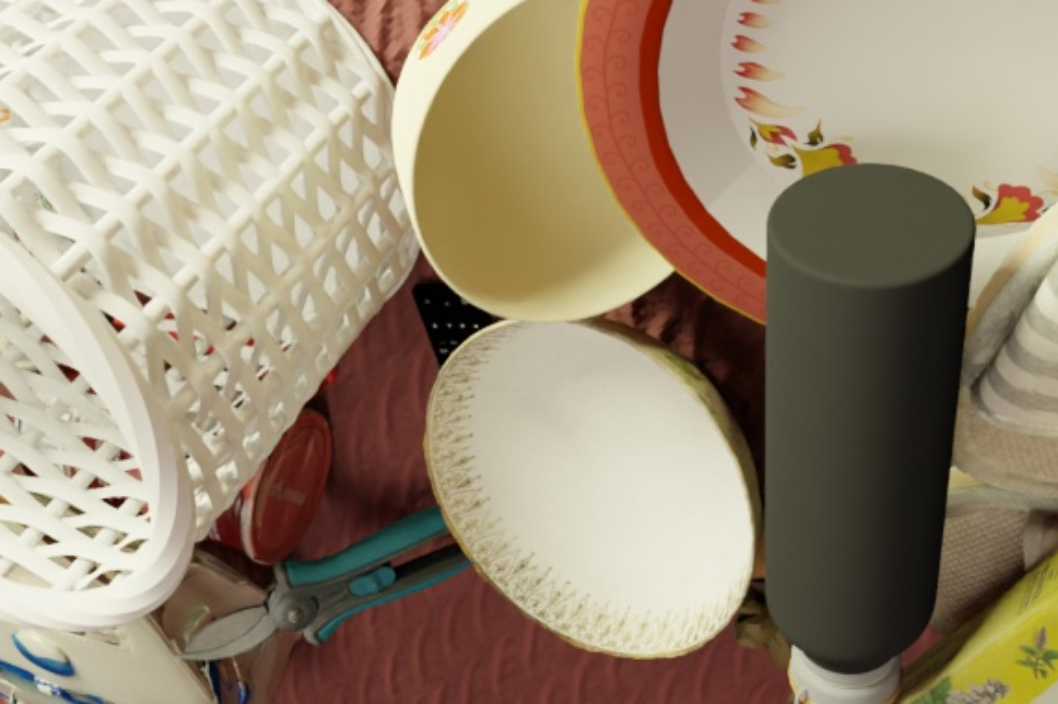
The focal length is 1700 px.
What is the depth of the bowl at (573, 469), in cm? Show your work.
Edges: (594, 320), (594, 653)
True span ≈ 12.8 cm
Apparent span = 653 - 320 = 333 px
Depth = focal length × true span / apparent span = 1700 × 12.8 / 333 = 65.3 cm
